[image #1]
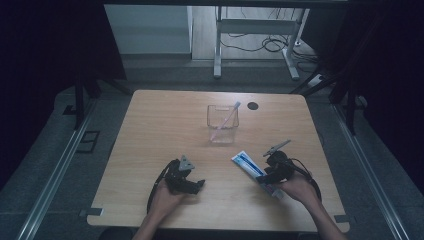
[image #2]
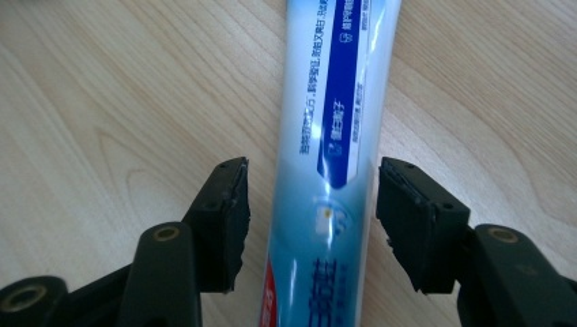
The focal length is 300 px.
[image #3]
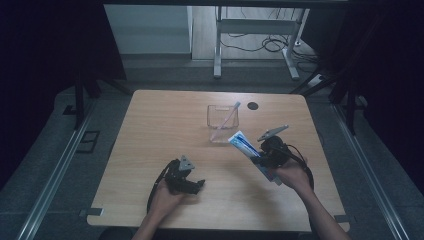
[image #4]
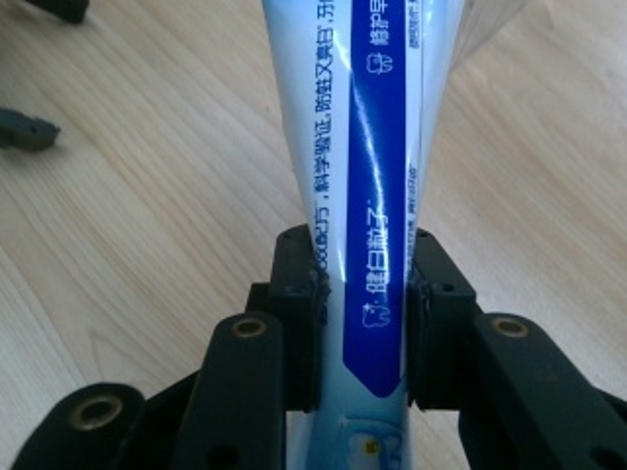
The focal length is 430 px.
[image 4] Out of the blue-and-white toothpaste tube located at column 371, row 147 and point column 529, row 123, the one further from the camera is point column 529, row 123.
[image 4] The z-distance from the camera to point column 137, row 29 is 24.6 cm.
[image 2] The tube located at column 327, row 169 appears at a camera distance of 10.5 cm.
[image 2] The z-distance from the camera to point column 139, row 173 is 15.1 cm.
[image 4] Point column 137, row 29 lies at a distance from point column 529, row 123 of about 22.4 cm.
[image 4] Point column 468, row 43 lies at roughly 22.8 cm from the camera.
